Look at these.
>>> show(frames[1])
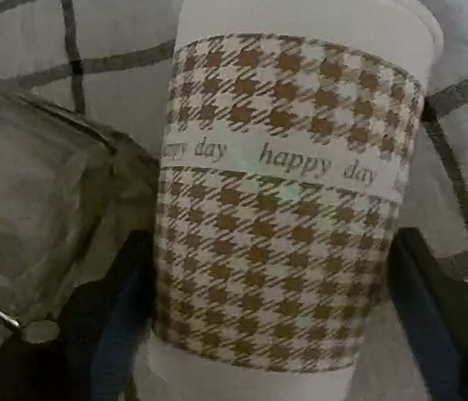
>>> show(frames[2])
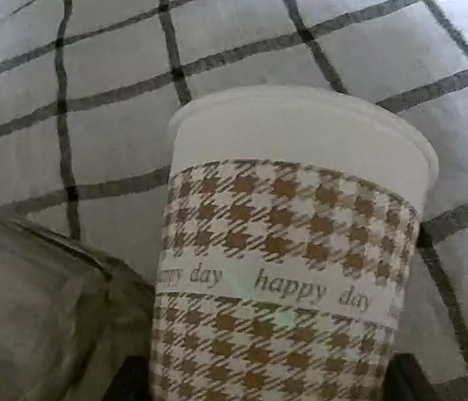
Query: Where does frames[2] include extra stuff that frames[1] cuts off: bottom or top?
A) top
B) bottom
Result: A
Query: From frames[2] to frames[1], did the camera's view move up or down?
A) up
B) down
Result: B
